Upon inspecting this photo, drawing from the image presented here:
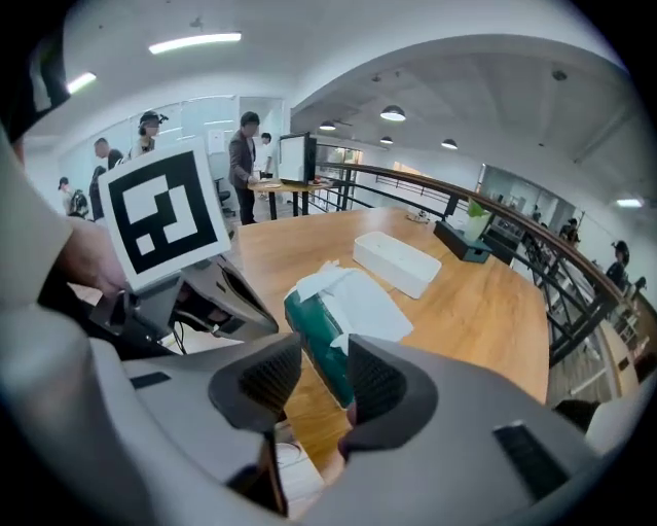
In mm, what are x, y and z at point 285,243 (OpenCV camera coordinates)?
(-142, -64, 493)

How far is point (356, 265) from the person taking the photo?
421mm

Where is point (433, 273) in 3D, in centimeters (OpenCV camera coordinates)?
(25.0, 2.6, 32.7)

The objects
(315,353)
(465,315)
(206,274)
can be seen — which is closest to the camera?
(206,274)

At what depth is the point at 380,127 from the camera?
4.239 meters

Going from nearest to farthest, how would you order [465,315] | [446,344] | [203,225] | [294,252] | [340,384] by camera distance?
[203,225] → [340,384] → [446,344] → [465,315] → [294,252]

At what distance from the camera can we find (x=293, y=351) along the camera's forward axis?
0.097 m

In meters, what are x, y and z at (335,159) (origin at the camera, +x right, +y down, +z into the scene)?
(0.265, -3.796, 4.989)

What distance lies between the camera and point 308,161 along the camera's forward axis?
1.175 m

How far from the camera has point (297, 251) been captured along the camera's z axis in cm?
45.8

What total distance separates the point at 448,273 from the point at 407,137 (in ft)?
20.887

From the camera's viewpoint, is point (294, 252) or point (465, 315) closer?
point (465, 315)

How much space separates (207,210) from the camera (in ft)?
0.211

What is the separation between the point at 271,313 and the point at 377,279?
0.257 metres

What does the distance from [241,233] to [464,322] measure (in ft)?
2.400

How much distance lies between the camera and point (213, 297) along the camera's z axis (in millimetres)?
88

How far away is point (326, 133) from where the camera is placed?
14.241ft

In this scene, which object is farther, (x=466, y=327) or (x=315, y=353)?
(x=466, y=327)

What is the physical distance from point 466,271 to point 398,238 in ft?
0.917

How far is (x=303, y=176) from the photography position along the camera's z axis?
3.996ft

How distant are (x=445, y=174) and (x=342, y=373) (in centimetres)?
642.4

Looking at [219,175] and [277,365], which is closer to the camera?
[277,365]

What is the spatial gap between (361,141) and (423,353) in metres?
6.449
